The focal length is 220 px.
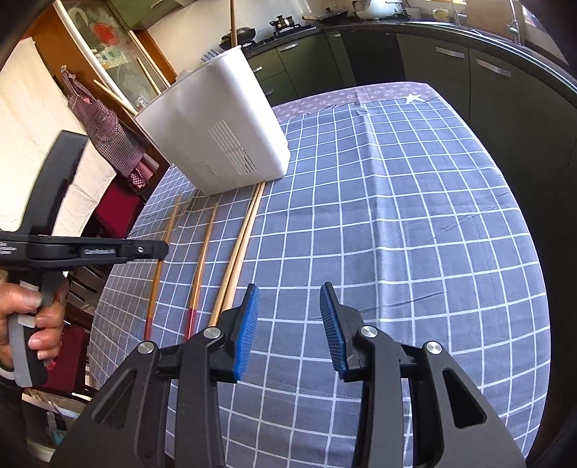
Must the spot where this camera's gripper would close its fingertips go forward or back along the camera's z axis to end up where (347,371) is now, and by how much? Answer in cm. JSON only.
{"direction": "back", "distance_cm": 6.5}

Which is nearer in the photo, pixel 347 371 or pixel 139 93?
pixel 347 371

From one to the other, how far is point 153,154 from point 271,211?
129.1cm

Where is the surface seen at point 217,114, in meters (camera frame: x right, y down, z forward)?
(-0.067, -0.121, 0.186)

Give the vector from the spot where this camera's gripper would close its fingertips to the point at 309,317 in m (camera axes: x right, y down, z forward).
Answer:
(0.016, 0.022, 0.026)

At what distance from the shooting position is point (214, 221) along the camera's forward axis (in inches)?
10.37

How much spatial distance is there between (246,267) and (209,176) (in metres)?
0.138

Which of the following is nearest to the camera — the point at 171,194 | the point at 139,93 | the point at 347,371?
the point at 347,371

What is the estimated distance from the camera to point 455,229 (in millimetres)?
141

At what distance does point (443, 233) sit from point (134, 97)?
61.96 inches

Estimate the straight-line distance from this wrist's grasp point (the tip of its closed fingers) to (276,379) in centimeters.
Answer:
6.7

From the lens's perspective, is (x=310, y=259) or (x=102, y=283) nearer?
(x=310, y=259)

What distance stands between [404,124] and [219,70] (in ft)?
0.745

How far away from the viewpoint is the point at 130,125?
916 mm

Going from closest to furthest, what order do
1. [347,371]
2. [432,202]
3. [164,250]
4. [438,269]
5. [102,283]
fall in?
[347,371]
[438,269]
[432,202]
[164,250]
[102,283]

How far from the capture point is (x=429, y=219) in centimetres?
15.6

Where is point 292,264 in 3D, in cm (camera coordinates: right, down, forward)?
(0.5, 2.3, 18.7)

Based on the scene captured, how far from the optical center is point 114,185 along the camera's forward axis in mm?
1075

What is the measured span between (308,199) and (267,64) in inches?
64.27

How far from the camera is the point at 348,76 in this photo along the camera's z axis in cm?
130.1

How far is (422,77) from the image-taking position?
0.598m

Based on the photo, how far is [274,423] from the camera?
116 mm

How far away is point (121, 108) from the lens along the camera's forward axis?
0.810 m

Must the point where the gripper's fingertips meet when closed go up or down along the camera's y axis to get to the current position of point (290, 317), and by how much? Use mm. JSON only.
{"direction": "down", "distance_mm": 24}

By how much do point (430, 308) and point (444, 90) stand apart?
2.843ft

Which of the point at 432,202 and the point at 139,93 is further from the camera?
the point at 139,93

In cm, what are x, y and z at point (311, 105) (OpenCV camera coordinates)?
(4.6, -24.2, 35.5)
